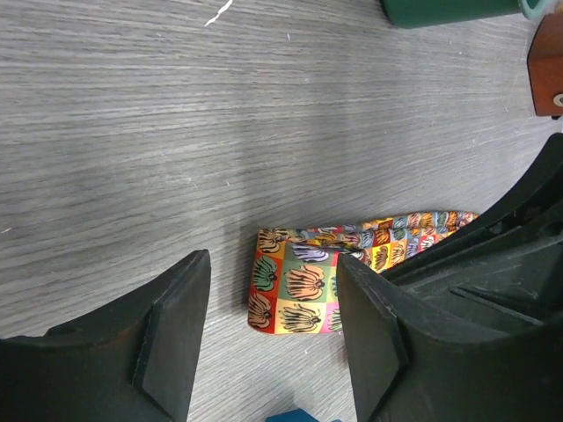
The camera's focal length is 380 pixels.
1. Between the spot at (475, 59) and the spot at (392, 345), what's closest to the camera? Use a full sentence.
In the depth comparison of the spot at (475, 59) and the spot at (392, 345), the closer one is the spot at (392, 345).
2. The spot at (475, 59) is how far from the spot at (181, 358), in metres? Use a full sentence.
Measured point to point, the spot at (181, 358) and the spot at (475, 59) are 0.385m apart.
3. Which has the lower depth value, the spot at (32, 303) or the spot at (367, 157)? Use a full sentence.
Of the spot at (32, 303) and the spot at (367, 157), the camera is closer to the spot at (32, 303).
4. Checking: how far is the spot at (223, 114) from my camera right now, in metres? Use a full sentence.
Seen from the camera, the spot at (223, 114) lies at a depth of 0.181m.
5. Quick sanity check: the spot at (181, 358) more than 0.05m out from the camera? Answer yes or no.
Yes.
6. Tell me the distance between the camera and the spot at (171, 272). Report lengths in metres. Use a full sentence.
The spot at (171, 272) appears at a camera distance of 0.116m.
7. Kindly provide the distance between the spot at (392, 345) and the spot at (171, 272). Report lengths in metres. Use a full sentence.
The spot at (171, 272) lies at a distance from the spot at (392, 345) of about 0.069m.
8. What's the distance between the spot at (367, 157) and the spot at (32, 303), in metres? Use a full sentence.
Taking depth into account, the spot at (367, 157) and the spot at (32, 303) are 0.210m apart.
